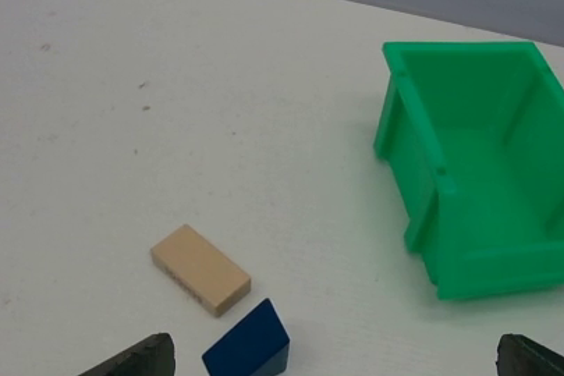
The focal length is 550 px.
**How far would the fingers have to move in a straight line to touch the dark blue wedge near <247, 351> in centimeters?**
15.7 centimetres.

**The gripper needs to line up with the green plastic bin near <502, 192>; what side-to-side move does that take in centimeters?**
12.2 centimetres right.

**If the gripper moves 54 centimetres in the direction it points, is it still short of the green plastic bin near <502, 192>, or not?**
Nope.

**To get my fingers lined up with the tan plank near <201, 269>, which way and how far do I move sideways in centimeters?**
8.5 centimetres left.

**Going 6.4 centimetres along the direction the fingers point: short of the tan plank near <201, 269> still?**
Yep.

